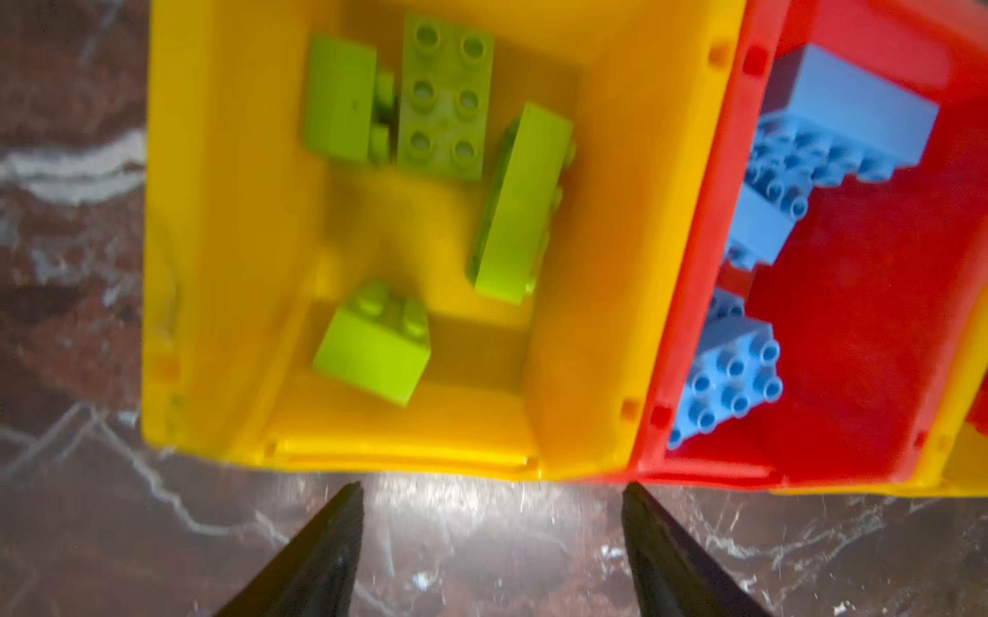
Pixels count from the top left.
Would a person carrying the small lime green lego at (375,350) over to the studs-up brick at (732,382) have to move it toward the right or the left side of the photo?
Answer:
right
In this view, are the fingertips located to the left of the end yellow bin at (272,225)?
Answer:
No
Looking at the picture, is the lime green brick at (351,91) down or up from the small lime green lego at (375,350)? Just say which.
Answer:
up
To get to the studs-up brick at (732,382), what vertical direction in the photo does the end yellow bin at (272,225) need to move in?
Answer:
down
